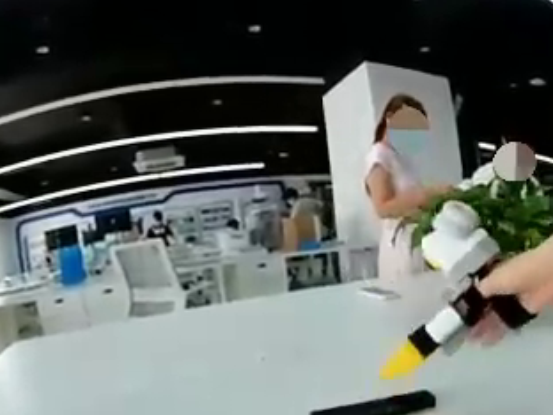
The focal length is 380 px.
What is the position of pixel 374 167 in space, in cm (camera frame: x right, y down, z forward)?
(37.2, -16.5, 141.1)

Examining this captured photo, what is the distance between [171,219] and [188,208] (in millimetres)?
274

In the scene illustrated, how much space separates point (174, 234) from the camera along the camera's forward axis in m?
4.780

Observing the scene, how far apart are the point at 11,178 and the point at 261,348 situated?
5.562 meters

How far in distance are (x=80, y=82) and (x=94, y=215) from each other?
240.9 cm

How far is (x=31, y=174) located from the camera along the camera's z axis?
468.0cm

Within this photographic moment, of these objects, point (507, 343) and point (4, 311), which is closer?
point (507, 343)

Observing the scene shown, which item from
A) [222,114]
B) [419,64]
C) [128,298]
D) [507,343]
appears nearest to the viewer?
[507,343]

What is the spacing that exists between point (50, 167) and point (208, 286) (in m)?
3.514

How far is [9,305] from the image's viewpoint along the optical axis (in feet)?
7.448

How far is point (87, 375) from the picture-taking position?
596mm

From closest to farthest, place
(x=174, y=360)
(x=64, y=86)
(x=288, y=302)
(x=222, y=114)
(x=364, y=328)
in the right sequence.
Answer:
(x=174, y=360), (x=364, y=328), (x=288, y=302), (x=64, y=86), (x=222, y=114)

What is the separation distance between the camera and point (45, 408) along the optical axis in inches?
17.70

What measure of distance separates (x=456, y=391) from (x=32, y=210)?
224.94 inches

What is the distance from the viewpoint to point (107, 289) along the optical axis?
234.9 cm

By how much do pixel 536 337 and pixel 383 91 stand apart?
296.1 cm

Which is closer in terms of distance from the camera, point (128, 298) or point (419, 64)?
point (128, 298)

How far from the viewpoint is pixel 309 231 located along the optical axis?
126.03 inches

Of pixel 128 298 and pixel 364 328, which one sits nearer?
pixel 364 328

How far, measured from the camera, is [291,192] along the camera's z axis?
504.6 cm

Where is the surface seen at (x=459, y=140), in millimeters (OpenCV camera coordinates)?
(1862, -793, 3555)

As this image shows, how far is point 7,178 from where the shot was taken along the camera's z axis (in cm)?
452.6

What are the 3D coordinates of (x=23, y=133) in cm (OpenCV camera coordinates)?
(-278.0, -103.6, 349.7)
